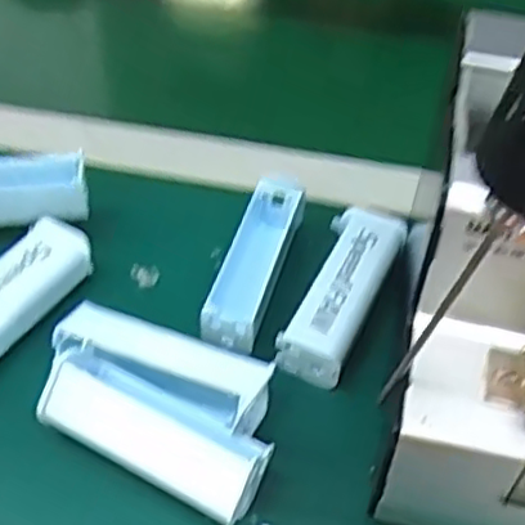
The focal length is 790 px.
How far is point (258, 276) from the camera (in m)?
0.408
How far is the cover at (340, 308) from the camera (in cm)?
41.4
